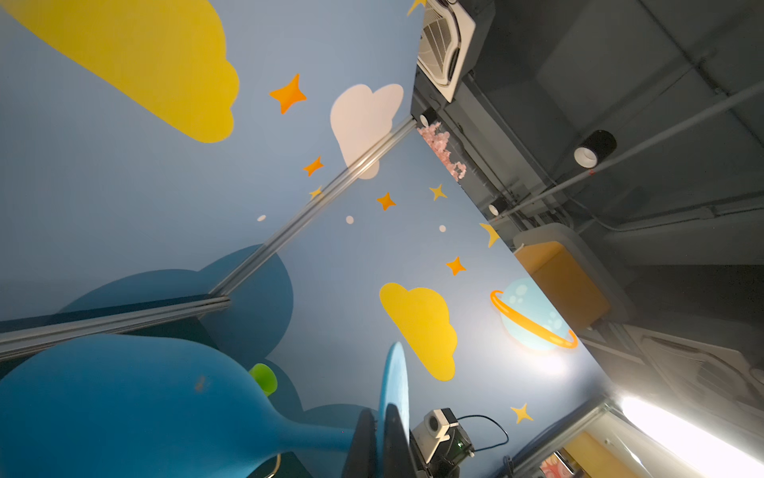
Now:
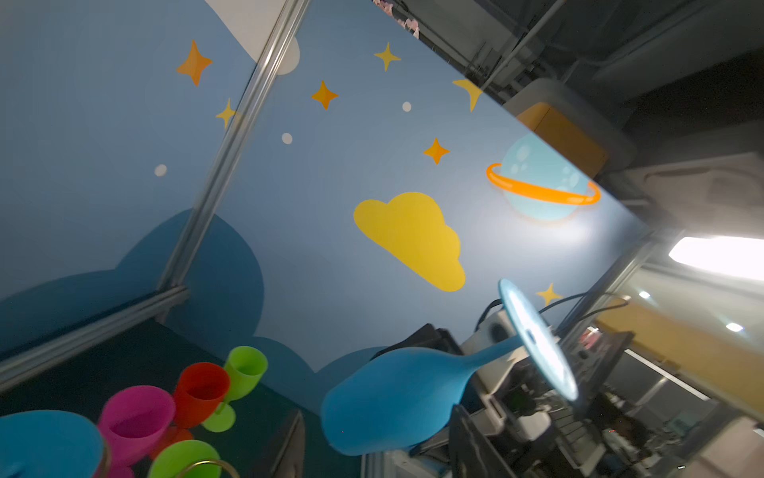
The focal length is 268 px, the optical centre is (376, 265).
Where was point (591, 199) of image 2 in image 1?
[570, 344]
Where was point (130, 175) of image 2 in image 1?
[246, 218]
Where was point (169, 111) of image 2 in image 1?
[287, 188]
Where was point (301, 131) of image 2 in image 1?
[362, 219]
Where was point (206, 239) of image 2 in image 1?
[262, 268]
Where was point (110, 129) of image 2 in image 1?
[254, 194]
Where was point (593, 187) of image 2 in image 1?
[573, 335]
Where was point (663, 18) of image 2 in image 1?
[665, 214]
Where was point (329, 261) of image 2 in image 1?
[348, 319]
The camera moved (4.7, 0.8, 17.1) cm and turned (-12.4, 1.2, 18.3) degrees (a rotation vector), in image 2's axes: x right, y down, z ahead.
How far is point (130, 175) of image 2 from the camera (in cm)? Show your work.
Same point in image 1: (246, 218)
Lens distortion: small
With the camera's turn undone = (246, 218) rotated by (12.4, -1.2, -18.3) degrees = (215, 203)
Parallax in x = 215 - 130 = 85 px
Pixels from centre = 215 - 376 = -161 px
Depth = (focal length * move right - pixels from centre * move ahead) / parallax = (268 * 4.7 - (-161) * 17.1) / 85 = (1259.6 - (-2753.1)) / 85 = 4012.7 / 85 = 47.2 cm
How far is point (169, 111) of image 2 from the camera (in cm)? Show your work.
Same point in image 1: (287, 188)
Lens distortion: small, but non-square pixels can throw off triangulation
Depth by eye: about 46.5 cm
